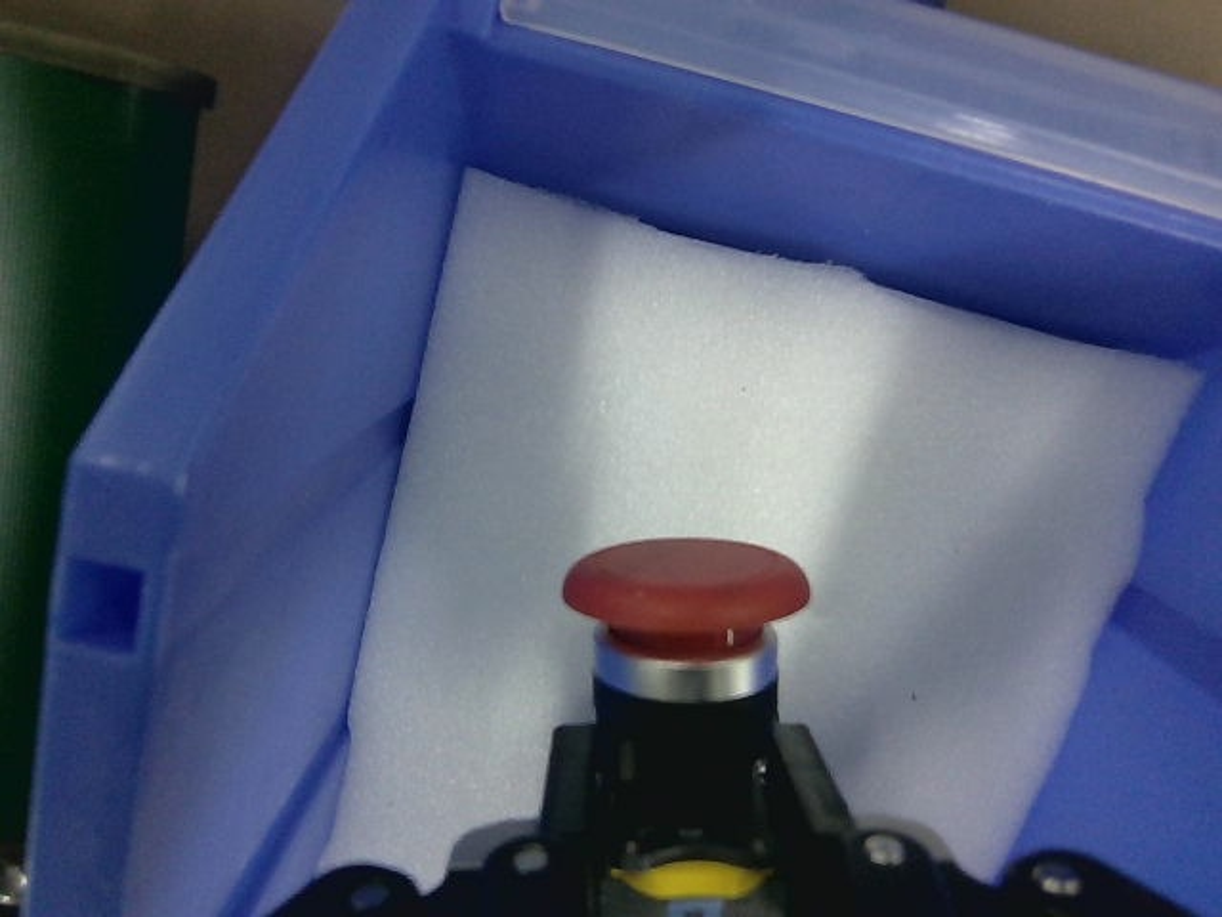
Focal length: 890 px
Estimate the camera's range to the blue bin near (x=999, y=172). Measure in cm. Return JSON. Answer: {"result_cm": 15.7}
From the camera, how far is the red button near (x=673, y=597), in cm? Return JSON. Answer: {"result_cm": 14.0}
